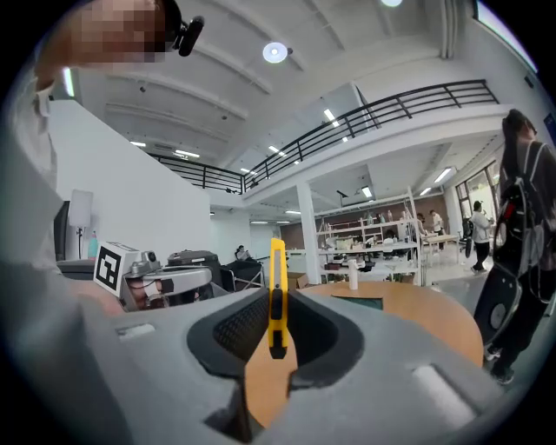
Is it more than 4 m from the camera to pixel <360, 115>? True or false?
false
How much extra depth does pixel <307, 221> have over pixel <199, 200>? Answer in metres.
0.78 m
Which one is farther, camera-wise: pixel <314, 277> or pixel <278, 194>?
pixel <278, 194>
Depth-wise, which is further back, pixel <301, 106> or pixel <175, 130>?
pixel <175, 130>
